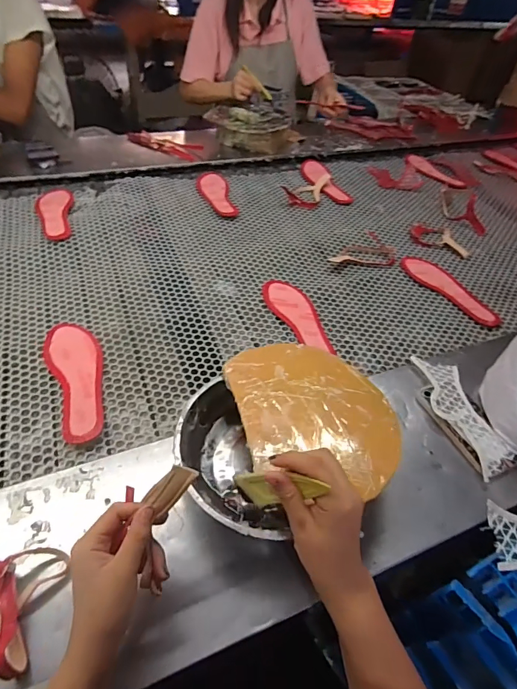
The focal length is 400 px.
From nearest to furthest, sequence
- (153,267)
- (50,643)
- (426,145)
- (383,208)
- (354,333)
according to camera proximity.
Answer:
(50,643) < (354,333) < (153,267) < (383,208) < (426,145)

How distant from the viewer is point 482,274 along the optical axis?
2.954 ft

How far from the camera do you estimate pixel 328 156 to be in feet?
4.13

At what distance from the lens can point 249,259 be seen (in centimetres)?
86.8

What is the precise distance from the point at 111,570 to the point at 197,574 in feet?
0.45

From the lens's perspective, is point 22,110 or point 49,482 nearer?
point 49,482

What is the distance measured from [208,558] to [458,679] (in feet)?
1.19

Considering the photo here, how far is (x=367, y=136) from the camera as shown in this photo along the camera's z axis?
4.438 feet

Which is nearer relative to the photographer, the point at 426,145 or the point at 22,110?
the point at 22,110

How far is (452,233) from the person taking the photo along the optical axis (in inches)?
39.52

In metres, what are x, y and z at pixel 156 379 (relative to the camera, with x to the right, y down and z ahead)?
(-0.160, 0.055, 0.631)

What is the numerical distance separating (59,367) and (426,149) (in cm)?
137.1

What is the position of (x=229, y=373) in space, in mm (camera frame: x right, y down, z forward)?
(-38, 38, 520)

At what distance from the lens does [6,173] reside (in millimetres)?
1006

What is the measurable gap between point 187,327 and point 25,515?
371mm

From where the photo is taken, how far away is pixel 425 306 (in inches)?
31.69

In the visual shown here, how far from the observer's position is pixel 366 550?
455 mm

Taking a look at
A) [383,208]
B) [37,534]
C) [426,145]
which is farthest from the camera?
[426,145]

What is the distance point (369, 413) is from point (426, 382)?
17.4 cm

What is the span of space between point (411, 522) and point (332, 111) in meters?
1.15

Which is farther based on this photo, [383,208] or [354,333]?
[383,208]

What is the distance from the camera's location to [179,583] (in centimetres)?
43.0

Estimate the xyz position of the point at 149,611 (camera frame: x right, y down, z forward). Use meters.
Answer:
(-0.111, 0.272, 0.407)
